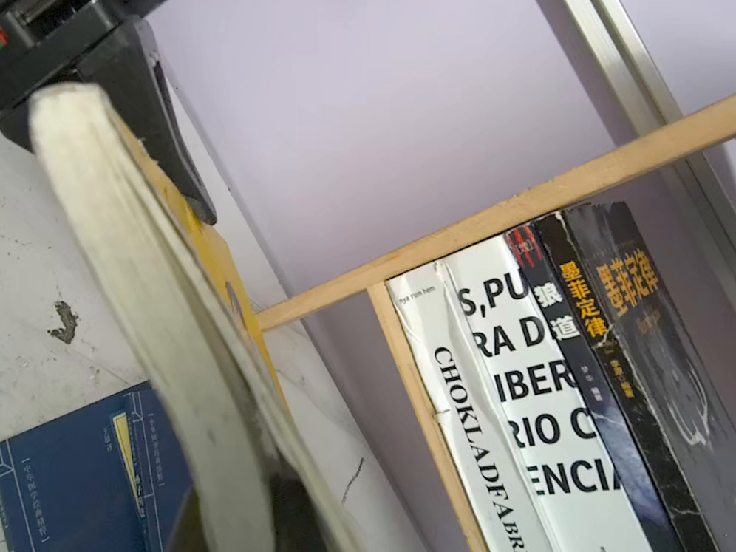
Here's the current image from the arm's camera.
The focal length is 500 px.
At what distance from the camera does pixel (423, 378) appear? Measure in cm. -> Roughly 33.8 centimetres
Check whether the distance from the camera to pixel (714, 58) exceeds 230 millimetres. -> Yes
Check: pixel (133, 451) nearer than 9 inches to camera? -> No
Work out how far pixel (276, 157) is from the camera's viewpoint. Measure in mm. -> Roughly 582 millimetres
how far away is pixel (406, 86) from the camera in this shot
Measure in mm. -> Roughly 514 millimetres
